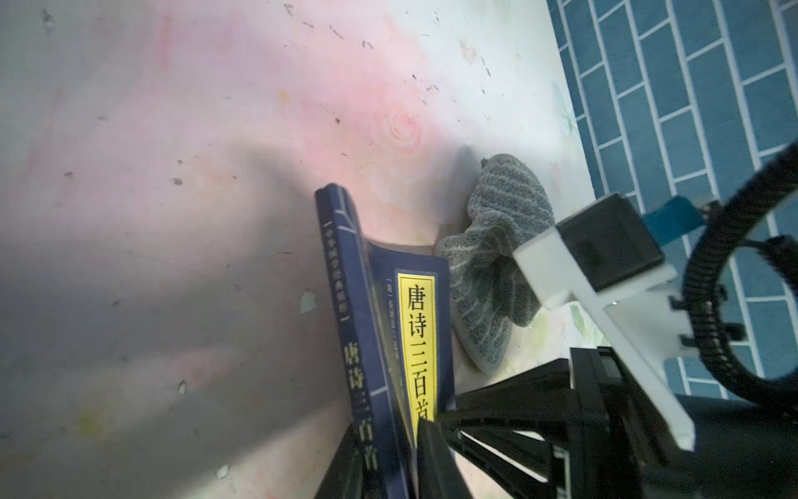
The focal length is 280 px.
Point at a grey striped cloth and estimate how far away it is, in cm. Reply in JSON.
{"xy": [511, 213], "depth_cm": 19.5}
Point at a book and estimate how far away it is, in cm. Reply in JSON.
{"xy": [389, 288], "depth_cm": 13.0}
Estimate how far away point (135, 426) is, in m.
0.10
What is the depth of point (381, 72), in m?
0.19
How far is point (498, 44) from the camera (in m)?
0.32
